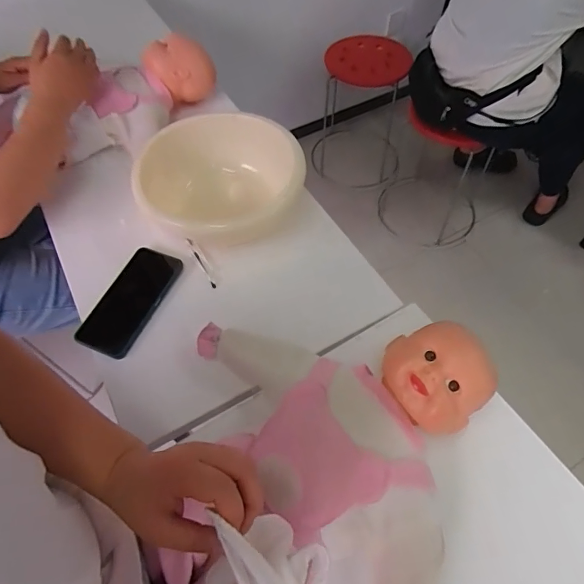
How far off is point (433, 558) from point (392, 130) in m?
1.667

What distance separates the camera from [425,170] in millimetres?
1733

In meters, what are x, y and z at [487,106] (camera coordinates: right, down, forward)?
(0.516, -0.489, 1.141)

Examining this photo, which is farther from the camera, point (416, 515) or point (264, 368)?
point (264, 368)

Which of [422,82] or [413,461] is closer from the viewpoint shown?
[413,461]

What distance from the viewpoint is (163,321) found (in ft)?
1.949

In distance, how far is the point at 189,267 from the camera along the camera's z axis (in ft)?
2.082

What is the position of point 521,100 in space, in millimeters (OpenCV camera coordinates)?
(598, -498, 1125)

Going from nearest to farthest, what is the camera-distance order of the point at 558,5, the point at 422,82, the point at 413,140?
the point at 558,5 < the point at 422,82 < the point at 413,140

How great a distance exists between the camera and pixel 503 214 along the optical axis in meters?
1.715

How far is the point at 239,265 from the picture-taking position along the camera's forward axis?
652mm

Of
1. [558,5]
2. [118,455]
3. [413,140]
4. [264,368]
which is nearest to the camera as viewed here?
[118,455]

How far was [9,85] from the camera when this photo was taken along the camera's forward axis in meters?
0.768

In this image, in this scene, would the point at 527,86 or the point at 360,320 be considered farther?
the point at 527,86

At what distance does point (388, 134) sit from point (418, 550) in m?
1.669

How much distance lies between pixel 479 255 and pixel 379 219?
0.395 m

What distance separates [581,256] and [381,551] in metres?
1.579

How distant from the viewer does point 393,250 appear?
5.250 ft

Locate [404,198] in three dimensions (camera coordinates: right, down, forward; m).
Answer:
(0.447, -0.371, 1.715)

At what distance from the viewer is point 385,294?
616mm

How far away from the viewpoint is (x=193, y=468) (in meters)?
0.288

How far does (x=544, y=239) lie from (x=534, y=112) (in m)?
0.673

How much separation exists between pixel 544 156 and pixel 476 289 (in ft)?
1.623
